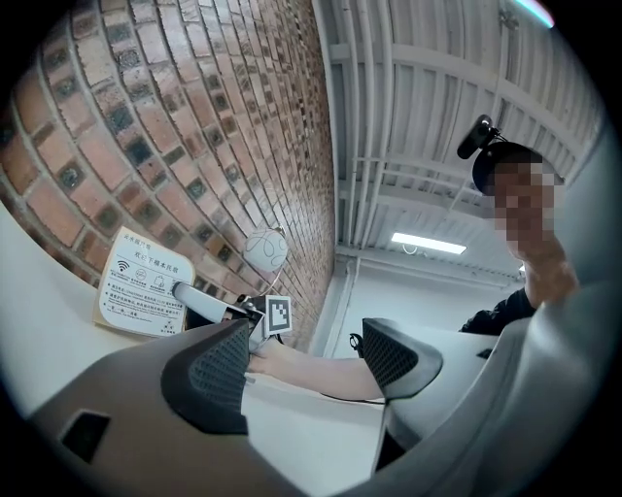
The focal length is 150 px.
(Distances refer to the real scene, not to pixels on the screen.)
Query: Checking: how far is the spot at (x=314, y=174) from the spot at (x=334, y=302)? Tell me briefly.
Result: approx 2.70 metres
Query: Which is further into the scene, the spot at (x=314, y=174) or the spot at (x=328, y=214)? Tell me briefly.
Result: The spot at (x=328, y=214).
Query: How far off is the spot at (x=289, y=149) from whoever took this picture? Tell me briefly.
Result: 0.63 metres, roughly.
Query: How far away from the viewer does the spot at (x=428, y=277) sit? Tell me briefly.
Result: Its depth is about 2.60 metres.
